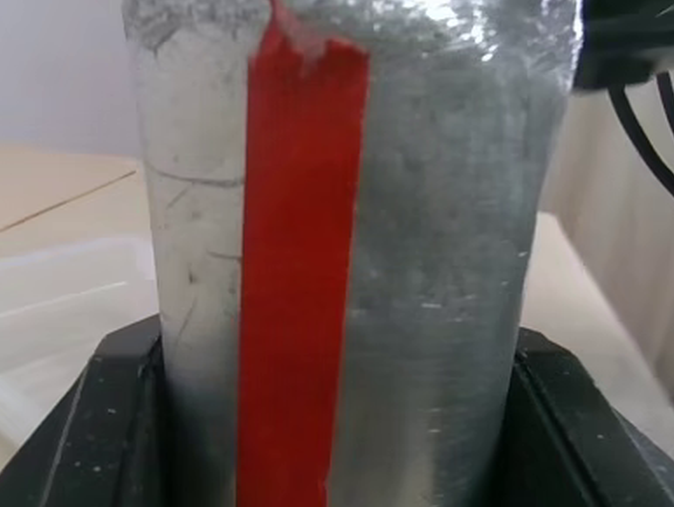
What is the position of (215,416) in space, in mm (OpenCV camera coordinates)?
(-13, 17, 71)

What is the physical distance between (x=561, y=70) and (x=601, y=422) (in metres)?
0.035

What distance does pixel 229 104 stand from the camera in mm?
61

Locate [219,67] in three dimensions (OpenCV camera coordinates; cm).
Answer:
(-1.0, -1.6, 6.1)

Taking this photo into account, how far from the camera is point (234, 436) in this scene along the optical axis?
0.070 m

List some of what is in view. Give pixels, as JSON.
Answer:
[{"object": "clear box", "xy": [41, 320]}]

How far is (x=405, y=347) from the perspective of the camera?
65 mm

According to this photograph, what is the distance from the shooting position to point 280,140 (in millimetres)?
60

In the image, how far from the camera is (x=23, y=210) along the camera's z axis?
0.431 metres

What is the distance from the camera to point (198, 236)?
0.065 meters

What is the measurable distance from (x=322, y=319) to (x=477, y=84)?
0.024 meters

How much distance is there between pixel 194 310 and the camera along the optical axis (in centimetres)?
6.8

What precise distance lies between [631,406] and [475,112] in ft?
0.785

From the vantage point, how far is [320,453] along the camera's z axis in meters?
0.068
